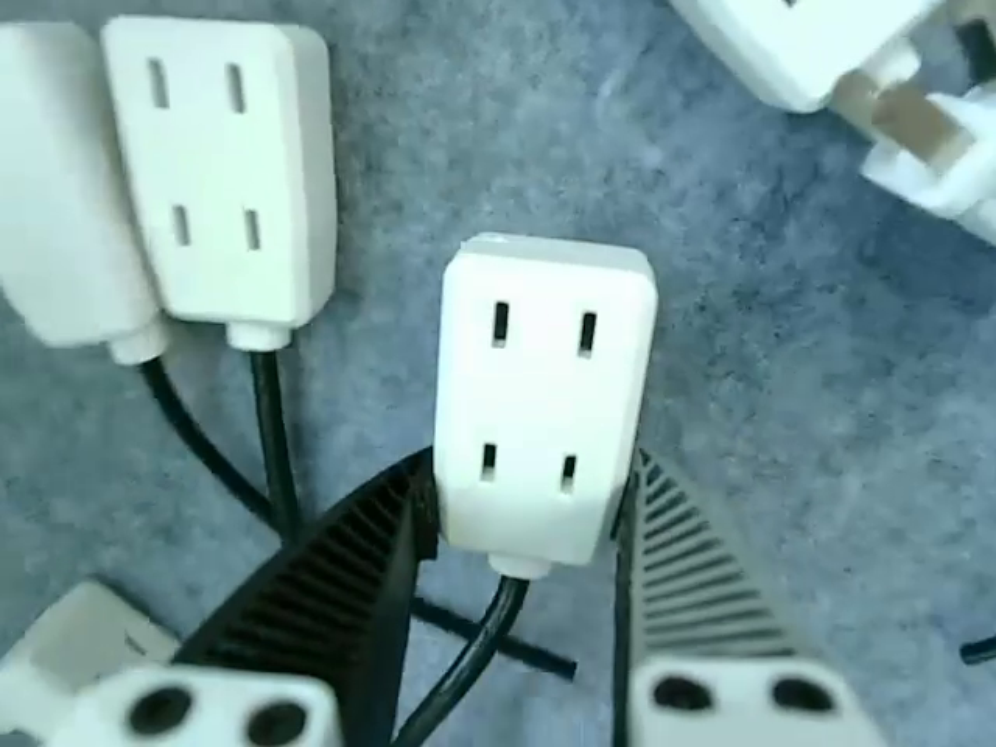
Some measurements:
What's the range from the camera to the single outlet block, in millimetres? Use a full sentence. From the look of it, the single outlet block is 109 mm from the camera.
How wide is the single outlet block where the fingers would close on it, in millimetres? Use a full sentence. The real width of the single outlet block is roughly 32 mm.
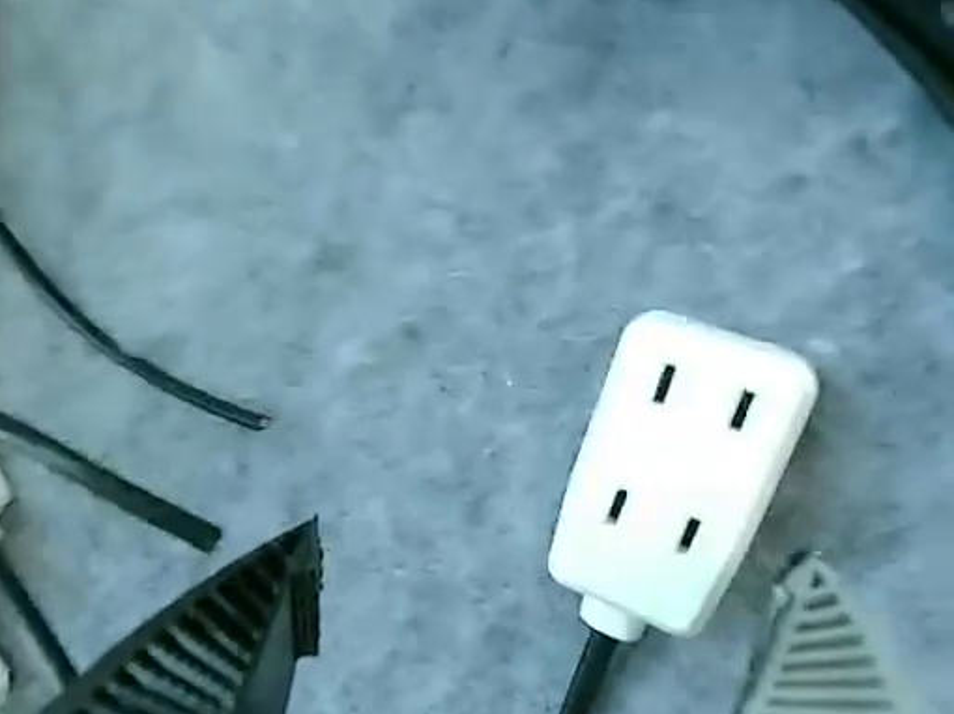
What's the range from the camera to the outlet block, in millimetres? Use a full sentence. From the look of it, the outlet block is 137 mm from the camera.
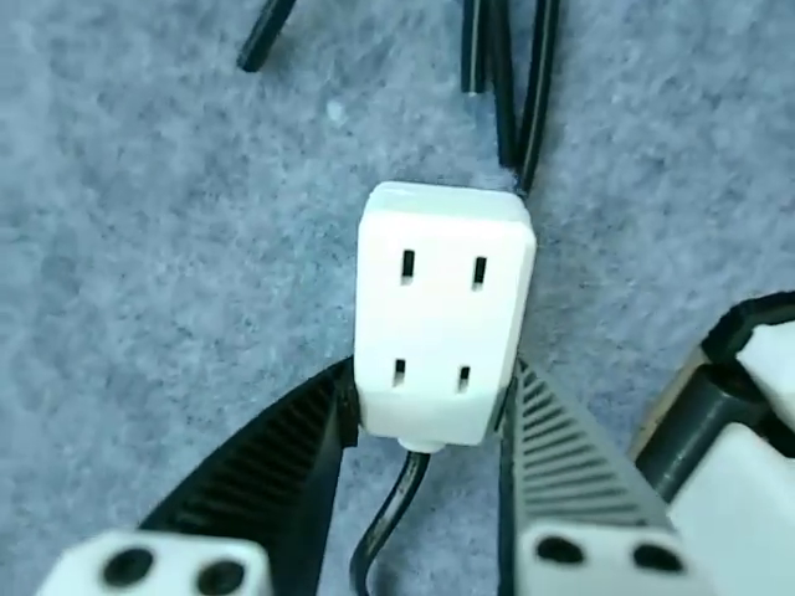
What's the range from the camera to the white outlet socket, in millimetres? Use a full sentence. From the look of it, the white outlet socket is 102 mm from the camera.
